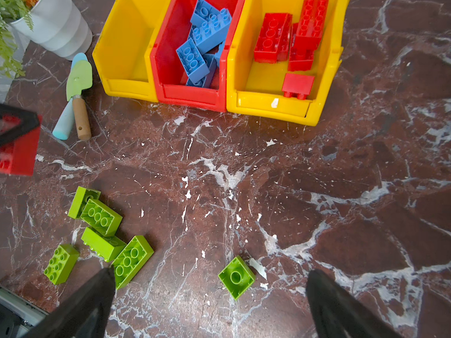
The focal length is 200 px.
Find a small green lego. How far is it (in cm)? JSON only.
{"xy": [237, 276], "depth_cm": 24.0}
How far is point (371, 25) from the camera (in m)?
0.281
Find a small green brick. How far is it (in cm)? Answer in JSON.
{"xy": [137, 252], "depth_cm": 29.0}
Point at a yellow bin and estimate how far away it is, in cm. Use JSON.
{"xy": [254, 79], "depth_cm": 31.0}
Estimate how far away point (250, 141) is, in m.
0.293
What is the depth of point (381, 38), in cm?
27.2
